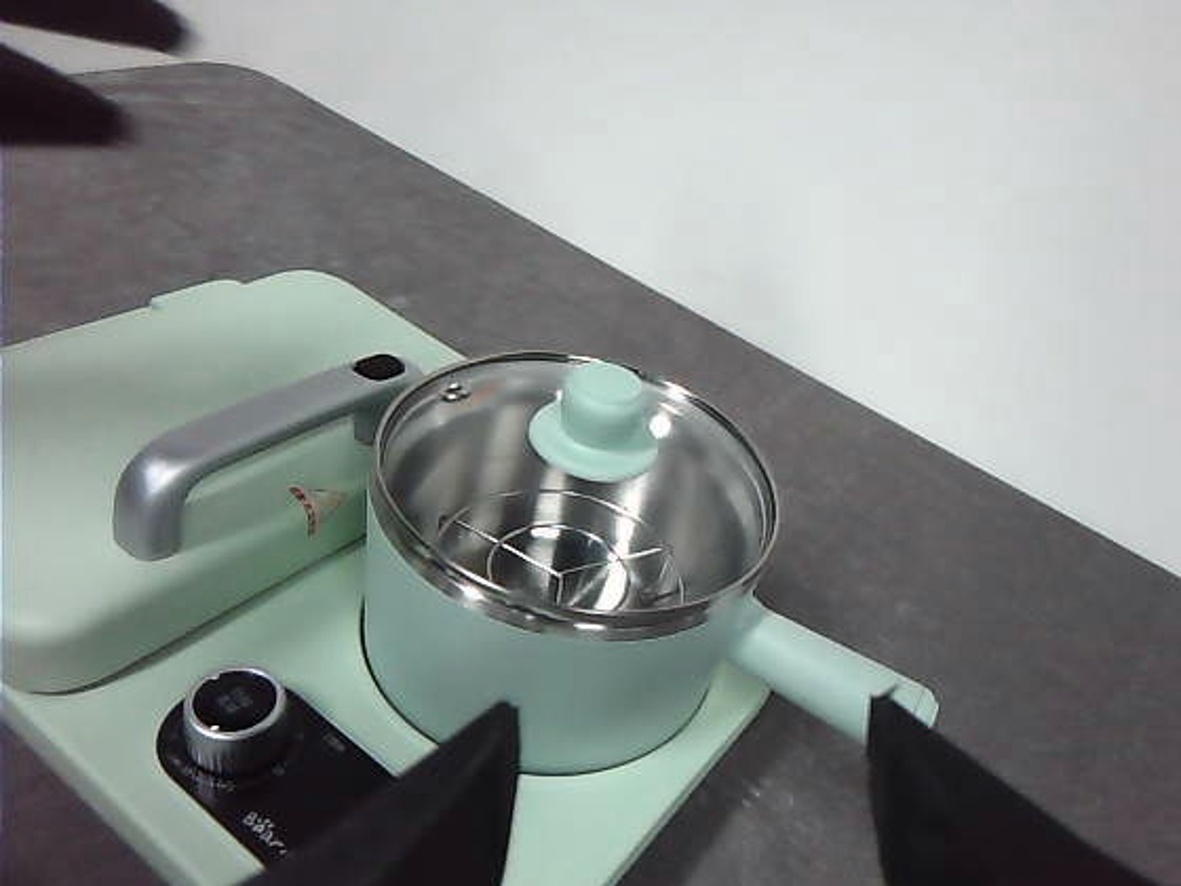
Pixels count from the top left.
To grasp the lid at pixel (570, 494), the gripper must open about 10.0 cm.
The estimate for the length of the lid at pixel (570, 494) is 15.1 cm.
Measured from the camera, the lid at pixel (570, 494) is 42.6 cm away.
